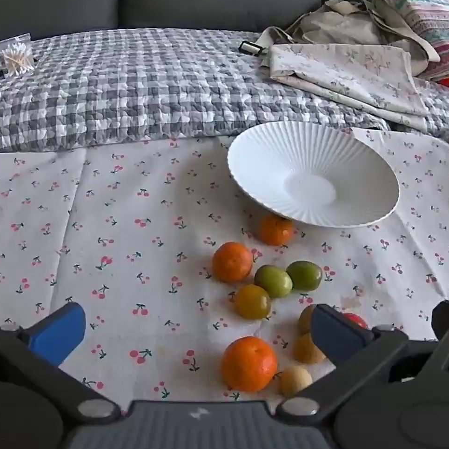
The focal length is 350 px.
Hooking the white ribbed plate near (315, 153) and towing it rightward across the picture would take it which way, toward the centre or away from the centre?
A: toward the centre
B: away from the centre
B
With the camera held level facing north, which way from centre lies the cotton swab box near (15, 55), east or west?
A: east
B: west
B
